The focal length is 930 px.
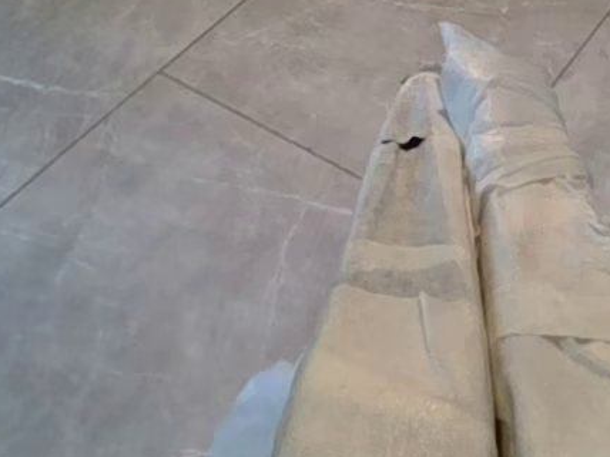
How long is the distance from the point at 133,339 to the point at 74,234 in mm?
149

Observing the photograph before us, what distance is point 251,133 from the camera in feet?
3.49

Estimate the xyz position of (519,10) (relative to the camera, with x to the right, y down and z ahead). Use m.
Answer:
(0.279, -0.285, 1.164)

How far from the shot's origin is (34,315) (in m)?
0.93

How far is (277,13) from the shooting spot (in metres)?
1.18

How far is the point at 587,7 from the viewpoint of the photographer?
3.809 feet

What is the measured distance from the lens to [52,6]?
1.22 meters

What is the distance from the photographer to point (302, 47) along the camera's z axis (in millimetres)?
1143

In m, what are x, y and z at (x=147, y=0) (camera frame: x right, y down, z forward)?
(-0.208, -0.303, 1.212)

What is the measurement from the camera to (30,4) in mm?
1220

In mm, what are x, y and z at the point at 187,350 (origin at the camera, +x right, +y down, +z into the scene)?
(-111, 114, 900)

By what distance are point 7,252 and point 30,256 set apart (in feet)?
0.08

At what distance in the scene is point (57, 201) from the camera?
1.02m

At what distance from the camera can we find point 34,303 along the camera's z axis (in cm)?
94.1
